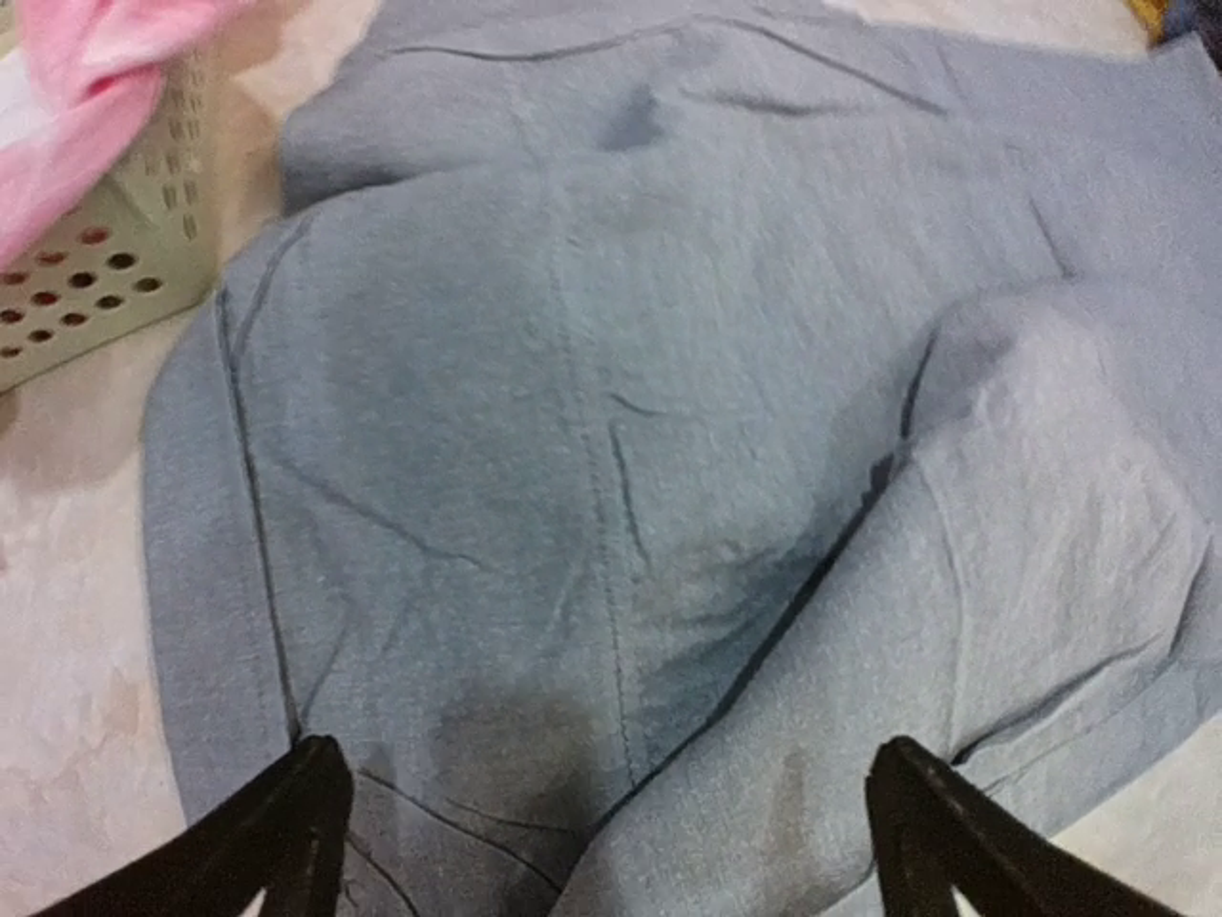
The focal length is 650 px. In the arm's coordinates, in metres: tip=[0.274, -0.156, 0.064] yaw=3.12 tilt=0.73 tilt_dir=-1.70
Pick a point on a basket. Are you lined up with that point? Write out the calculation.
Basket: pixel (125, 262)
Where the gripper would land if lowered vertically: (588, 738)
Error right in the picture ≈ -0.132 m
Error up in the picture ≈ 0.114 m
Picture right, in the arm's axes = (cos(yaw), sin(yaw)) = (cos(3.12), sin(3.12)) = (-1.000, 0.022)
Picture up, in the arm's axes = (-sin(yaw), cos(yaw)) = (-0.022, -1.000)
Move = error right · picture right + error up · picture up = -0.132 · (-1.000, 0.022) + 0.114 · (-0.022, -1.000) = (0.129, -0.117) m
New position = tip + move = (0.274, -0.156) + (0.129, -0.117) = (0.403, -0.273) m
Distance to move = √(0.129² + (-0.117)²) = 0.174 m
Lined up (within 0.02 m)? 0.174 ≥ 0.02, so no
